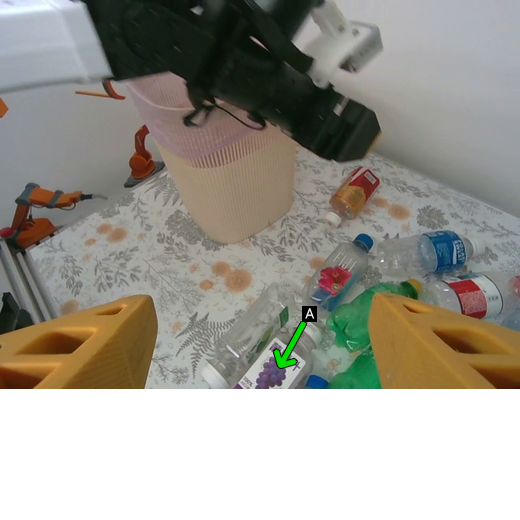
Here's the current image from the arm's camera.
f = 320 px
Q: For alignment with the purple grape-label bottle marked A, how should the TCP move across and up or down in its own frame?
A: Right 2 centimeters / down 31 centimeters.
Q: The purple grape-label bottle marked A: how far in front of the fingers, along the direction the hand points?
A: ~20 centimeters.
